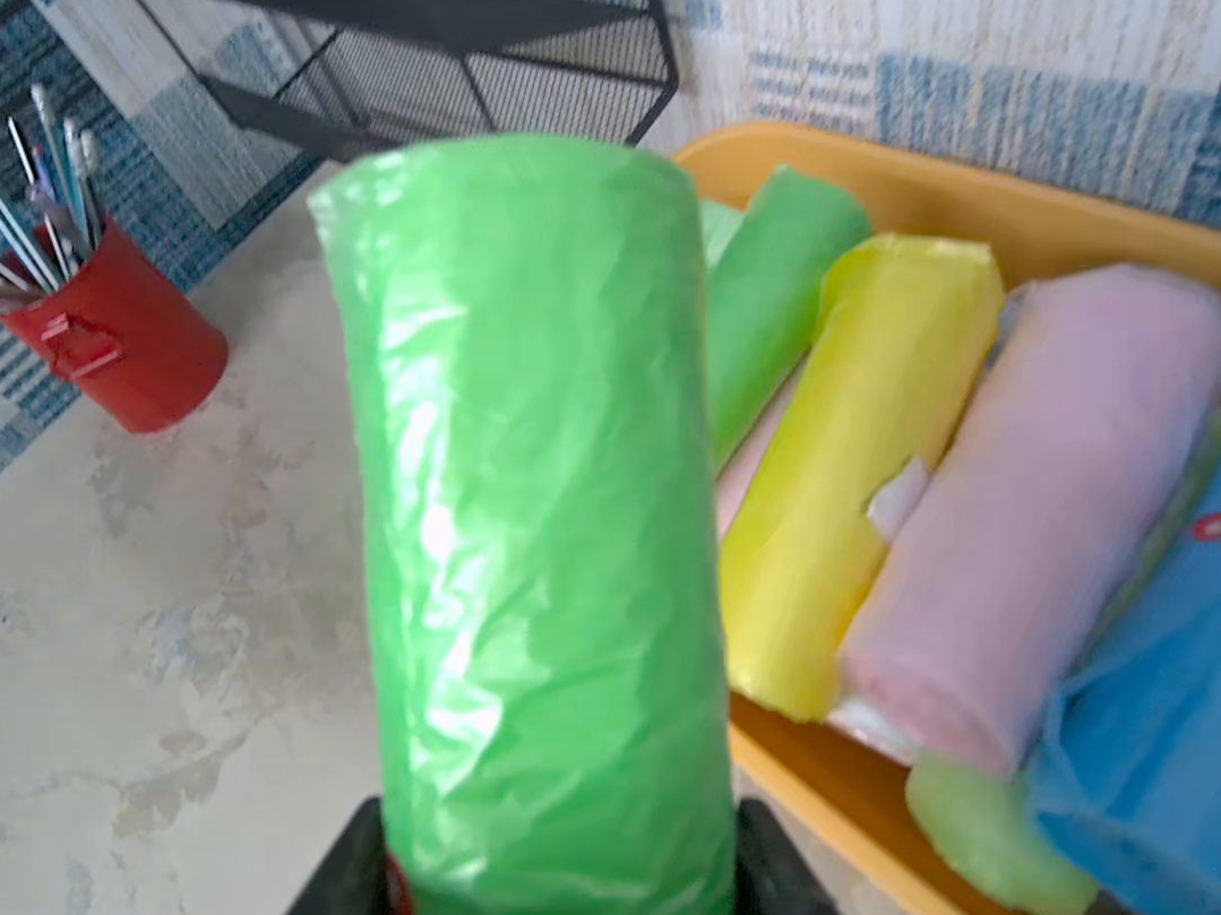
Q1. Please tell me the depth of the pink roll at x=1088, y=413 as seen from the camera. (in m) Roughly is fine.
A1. 0.20

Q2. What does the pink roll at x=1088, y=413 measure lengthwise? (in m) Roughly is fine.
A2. 0.14

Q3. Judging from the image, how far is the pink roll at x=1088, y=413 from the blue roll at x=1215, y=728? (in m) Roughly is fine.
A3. 0.08

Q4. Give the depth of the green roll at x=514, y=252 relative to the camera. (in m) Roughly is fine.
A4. 0.07

